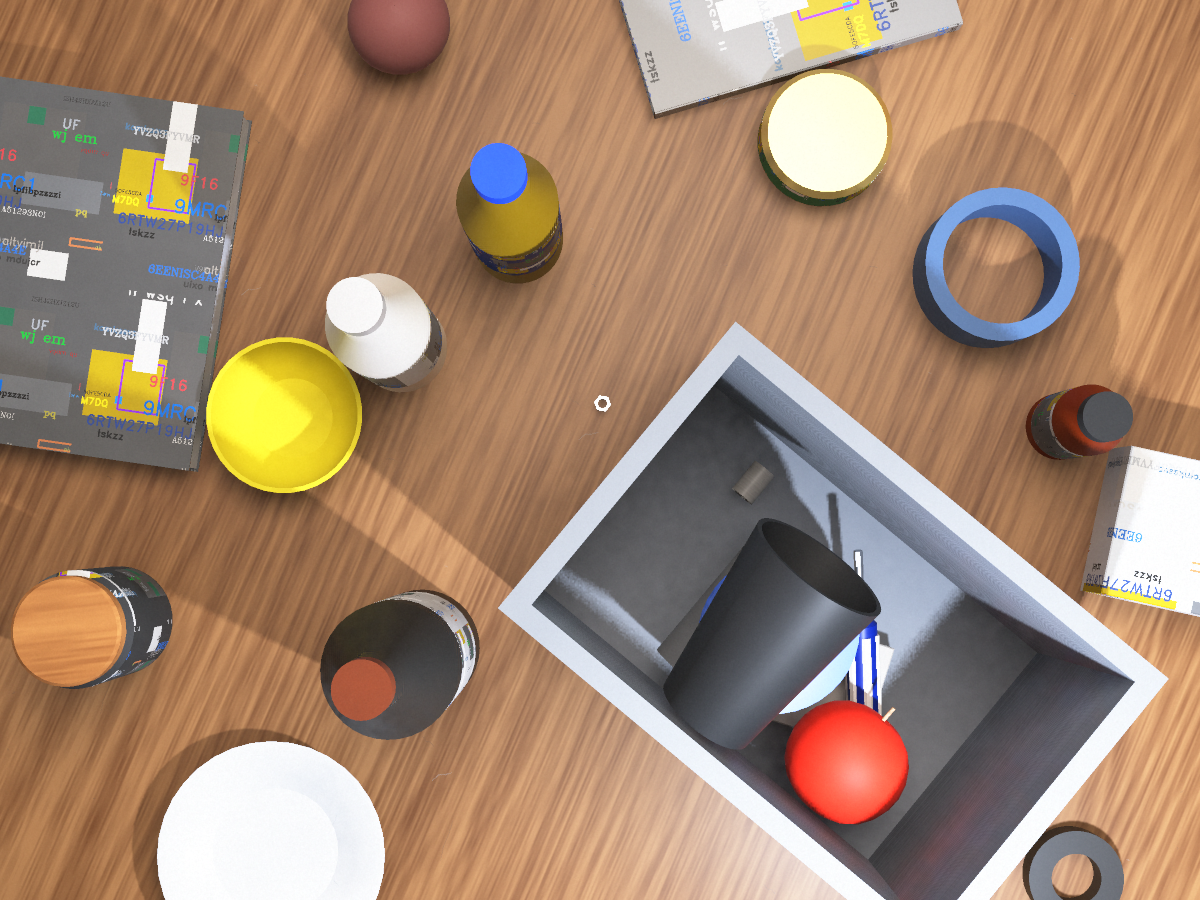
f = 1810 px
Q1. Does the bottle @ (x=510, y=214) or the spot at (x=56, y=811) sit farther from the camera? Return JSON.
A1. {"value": "spot at (x=56, y=811)"}

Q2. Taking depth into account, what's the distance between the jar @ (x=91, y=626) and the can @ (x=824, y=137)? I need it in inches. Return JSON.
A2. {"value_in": 21.6}

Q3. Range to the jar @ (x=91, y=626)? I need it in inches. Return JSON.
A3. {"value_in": 41.9}

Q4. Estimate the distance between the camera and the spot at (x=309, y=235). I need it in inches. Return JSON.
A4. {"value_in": 47.2}

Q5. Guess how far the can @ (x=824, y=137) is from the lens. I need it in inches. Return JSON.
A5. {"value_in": 45.9}

